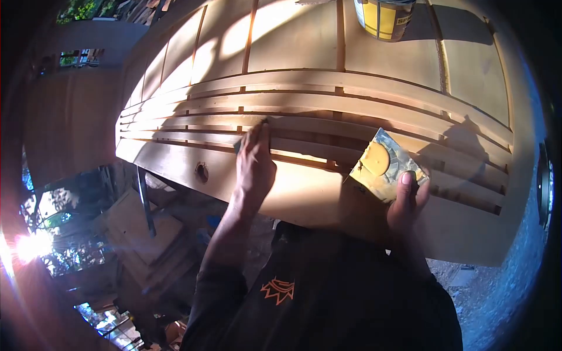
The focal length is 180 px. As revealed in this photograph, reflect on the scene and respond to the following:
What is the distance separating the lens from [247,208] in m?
0.291

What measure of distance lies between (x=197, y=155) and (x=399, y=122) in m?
0.499

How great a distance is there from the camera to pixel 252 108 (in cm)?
37.7

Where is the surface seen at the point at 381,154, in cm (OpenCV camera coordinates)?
(14.4, -3.8, 21.4)

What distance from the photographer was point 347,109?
0.284 metres

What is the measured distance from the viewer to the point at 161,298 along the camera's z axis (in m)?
1.581

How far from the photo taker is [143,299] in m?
1.428

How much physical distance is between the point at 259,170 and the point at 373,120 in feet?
0.727

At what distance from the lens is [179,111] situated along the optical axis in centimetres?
49.5

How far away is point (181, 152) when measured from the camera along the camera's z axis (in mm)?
515

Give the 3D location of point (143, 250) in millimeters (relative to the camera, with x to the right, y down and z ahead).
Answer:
(-1629, 834, 1653)

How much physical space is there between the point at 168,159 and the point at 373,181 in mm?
626

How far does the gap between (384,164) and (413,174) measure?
0.047m

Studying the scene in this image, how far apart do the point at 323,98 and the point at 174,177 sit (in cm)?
53.3

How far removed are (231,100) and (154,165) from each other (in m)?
0.485

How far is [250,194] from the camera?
29.2 centimetres

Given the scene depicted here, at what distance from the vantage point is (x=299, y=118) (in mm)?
336

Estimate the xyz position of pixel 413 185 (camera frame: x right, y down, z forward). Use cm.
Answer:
(19.7, 0.4, 20.3)
